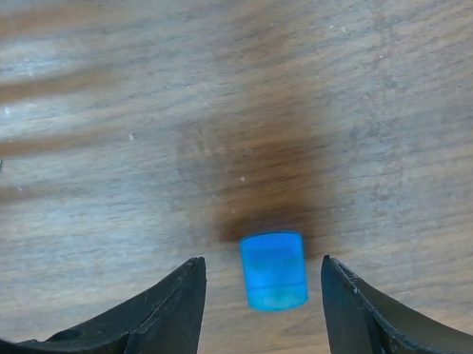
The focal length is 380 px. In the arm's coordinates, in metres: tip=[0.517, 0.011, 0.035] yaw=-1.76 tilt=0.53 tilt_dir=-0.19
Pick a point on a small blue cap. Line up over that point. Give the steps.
Small blue cap: pixel (274, 270)
Going straight down, the gripper lands at: (262, 258)
Gap right in the image ≈ 0.005 m
Gap up in the image ≈ -0.005 m
Image right, in the arm's axes = (cos(yaw), sin(yaw)) = (cos(-1.76), sin(-1.76)) = (-0.188, -0.982)
Image up, in the arm's axes = (-sin(yaw), cos(yaw)) = (0.982, -0.188)
Move = gap right × image right + gap up × image up = 0.005 × (-0.188, -0.982) + (-0.005) × (0.982, -0.188) = (-0.006, -0.004) m
Target = tip + move = (0.517, 0.011) + (-0.006, -0.004) = (0.511, 0.007) m
Length of the move = √((-0.006)² + (-0.004)²) = 0.007 m
Lined up before the move (within 0.02 m)? 0.007 < 0.02, so yes
